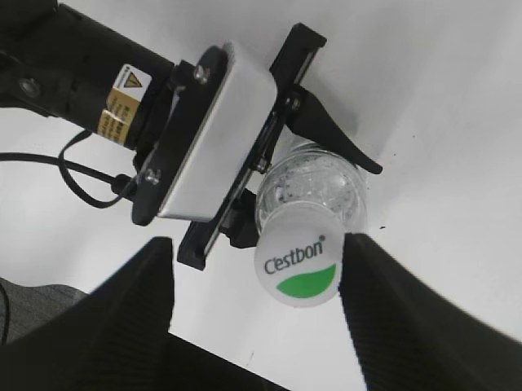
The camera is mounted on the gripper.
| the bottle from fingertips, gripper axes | right 12 mm, up 7 mm and forward 8 mm |
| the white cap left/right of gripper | right |
